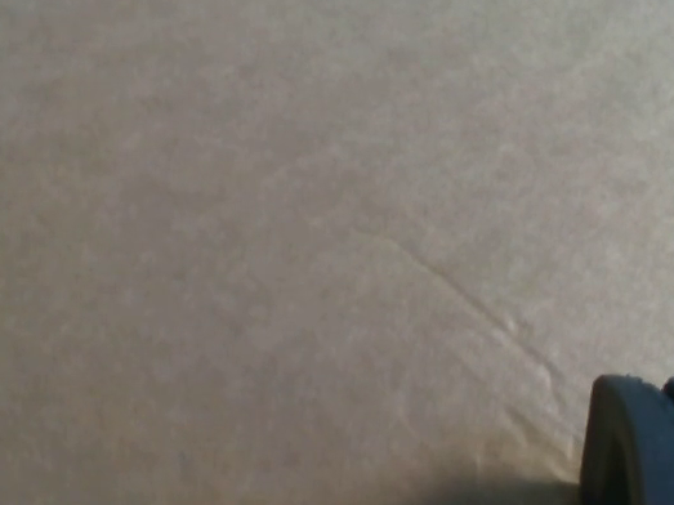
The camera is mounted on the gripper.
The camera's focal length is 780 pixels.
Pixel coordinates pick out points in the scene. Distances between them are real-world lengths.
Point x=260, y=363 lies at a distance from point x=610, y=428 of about 6.2 cm.
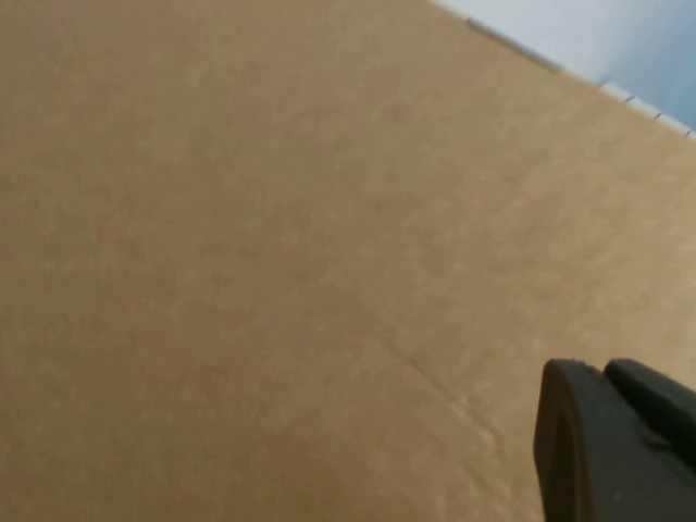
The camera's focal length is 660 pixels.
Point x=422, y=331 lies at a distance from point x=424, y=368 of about 1.3 cm.
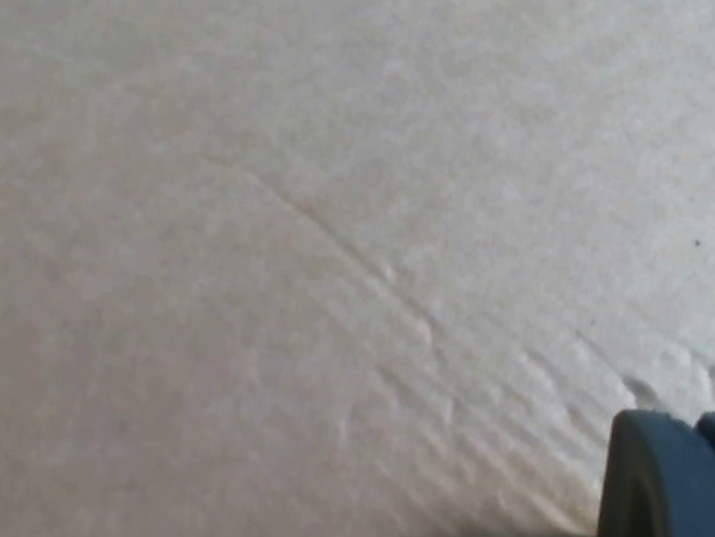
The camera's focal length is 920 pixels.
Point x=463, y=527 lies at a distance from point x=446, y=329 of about 3.3 cm.
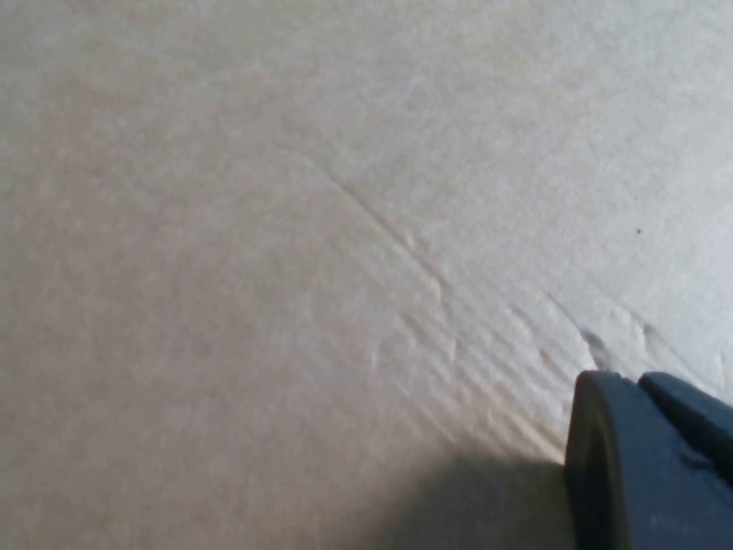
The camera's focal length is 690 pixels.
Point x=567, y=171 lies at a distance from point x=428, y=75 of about 4.2 cm.
